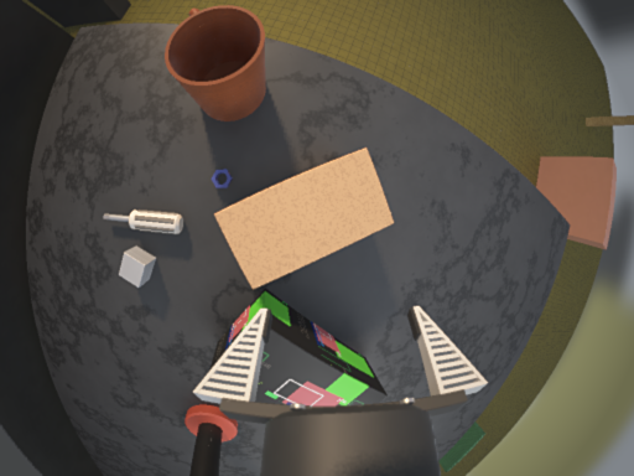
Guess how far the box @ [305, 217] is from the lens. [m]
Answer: 0.201
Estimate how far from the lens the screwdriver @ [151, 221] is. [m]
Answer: 0.224
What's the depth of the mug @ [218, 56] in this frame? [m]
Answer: 0.200
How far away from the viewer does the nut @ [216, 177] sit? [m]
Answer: 0.242
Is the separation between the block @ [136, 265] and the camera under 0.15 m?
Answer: nope
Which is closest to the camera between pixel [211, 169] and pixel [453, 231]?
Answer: pixel [211, 169]
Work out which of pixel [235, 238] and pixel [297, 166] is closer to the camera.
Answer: pixel [235, 238]
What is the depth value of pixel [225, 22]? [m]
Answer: 0.146
